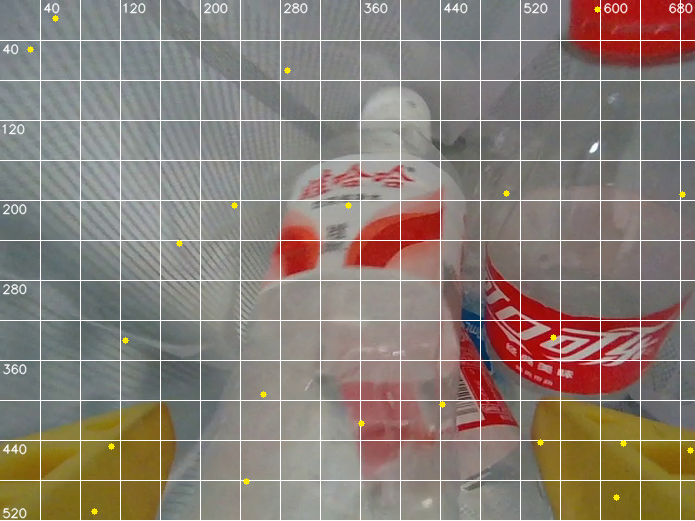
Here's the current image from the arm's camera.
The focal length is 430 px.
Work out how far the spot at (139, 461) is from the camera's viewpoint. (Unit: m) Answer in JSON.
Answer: {"value_m": 0.080}
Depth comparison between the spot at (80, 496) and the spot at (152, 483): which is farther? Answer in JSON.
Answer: {"value": "spot at (152, 483)"}
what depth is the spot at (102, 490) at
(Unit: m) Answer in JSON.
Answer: {"value_m": 0.069}
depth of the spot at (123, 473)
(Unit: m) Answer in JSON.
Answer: {"value_m": 0.075}
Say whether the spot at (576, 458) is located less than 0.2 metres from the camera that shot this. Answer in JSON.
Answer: {"value": true}
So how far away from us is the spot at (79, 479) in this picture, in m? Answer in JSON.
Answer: {"value_m": 0.064}
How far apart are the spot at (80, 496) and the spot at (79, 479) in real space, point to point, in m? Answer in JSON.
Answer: {"value_m": 0.003}
